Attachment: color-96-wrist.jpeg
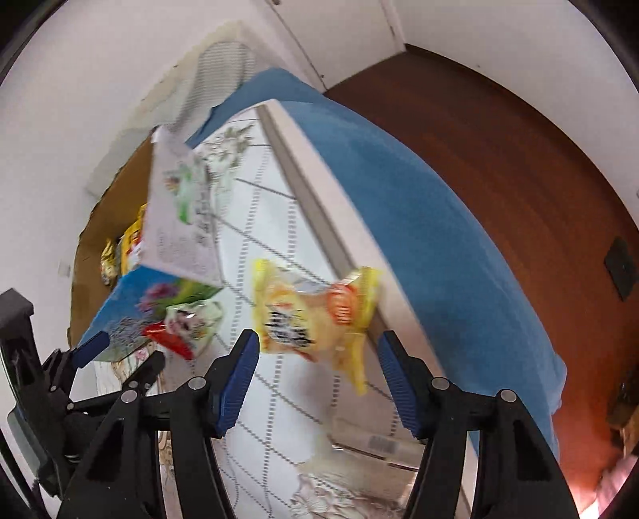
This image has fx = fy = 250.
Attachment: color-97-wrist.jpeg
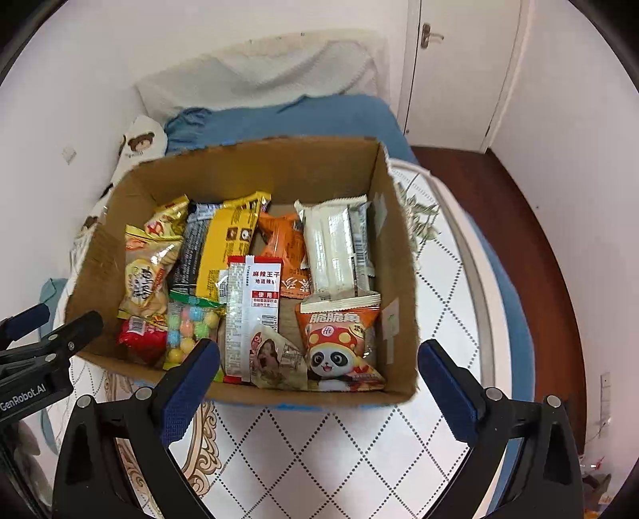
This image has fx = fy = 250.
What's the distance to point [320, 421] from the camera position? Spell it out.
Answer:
twenty-one centimetres
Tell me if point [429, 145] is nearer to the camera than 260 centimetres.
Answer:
yep
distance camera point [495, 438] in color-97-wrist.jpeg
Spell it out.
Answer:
four centimetres
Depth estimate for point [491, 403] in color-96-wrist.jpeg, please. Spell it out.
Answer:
six centimetres
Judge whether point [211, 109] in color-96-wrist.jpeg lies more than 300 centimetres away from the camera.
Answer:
nope
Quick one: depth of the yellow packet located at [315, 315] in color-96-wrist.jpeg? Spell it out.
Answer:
sixteen centimetres
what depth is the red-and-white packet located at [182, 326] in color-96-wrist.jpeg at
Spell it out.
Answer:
twenty-four centimetres
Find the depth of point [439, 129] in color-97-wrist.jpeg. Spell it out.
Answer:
one hundred forty-six centimetres
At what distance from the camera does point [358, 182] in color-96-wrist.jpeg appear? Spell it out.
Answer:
twenty centimetres
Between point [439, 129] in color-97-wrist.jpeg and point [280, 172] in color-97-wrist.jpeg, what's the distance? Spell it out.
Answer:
one hundred eighty centimetres
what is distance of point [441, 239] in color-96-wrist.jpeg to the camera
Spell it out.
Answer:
eighteen centimetres
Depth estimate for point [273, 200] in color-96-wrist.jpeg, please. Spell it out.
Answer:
twenty-five centimetres
